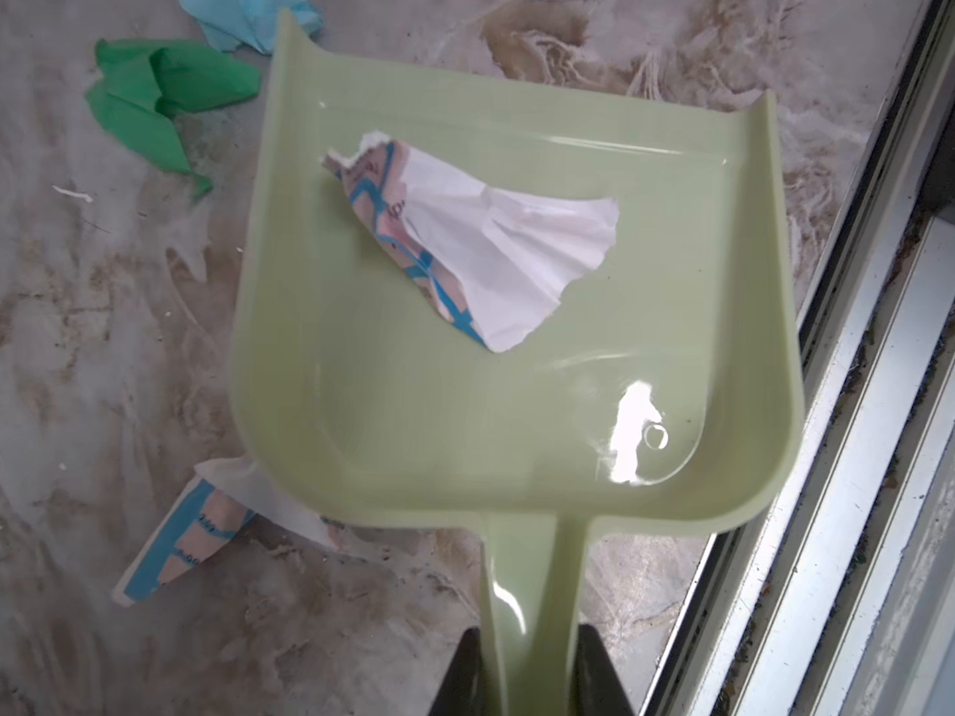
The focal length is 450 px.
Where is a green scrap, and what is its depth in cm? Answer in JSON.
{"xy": [163, 77], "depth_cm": 17.8}
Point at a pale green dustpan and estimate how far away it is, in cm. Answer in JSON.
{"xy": [628, 426], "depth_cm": 11.9}
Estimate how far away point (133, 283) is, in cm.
19.5
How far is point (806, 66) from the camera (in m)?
0.192
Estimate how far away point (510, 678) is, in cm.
7.8
